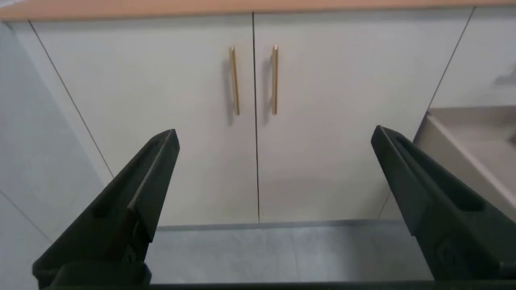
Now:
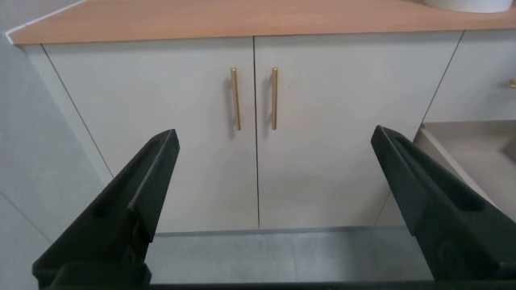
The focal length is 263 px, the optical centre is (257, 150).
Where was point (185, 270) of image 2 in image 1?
[183, 265]
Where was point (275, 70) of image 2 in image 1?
[275, 50]
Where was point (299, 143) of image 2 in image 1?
[300, 130]
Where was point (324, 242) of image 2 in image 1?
[325, 236]
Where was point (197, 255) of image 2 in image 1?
[196, 250]
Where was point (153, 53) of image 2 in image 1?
[148, 31]
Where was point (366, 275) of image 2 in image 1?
[369, 270]
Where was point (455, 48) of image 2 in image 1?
[465, 26]
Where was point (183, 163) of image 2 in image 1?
[180, 152]
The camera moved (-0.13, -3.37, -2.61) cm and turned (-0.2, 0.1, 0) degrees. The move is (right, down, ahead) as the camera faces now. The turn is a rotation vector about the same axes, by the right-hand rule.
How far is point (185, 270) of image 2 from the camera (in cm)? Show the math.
Match in image 1: (183, 265)
Lens distortion: small
Corrected for the turn = (183, 265) rotated by (0.2, -0.1, 0) degrees = (183, 264)
Shift in y = 264 - 270 = -6 px, too small to triangulate
Estimated depth ~ 93.6 cm
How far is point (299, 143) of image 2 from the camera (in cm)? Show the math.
Match in image 1: (300, 130)
Lens distortion: small
Corrected for the turn = (300, 130) rotated by (0.2, -0.1, 0) degrees = (300, 129)
Shift in y = 129 - 143 = -14 px
Pixels from centre = 129 - 150 = -21 px
Depth = (focal length * move down - pixels from centre * move ahead) / shift = (263 * (-3.37) - (-21) * (-2.61)) / (-14) = (-886.31 - 54.81) / (-14) = -941.12 / (-14) = 67.2 cm
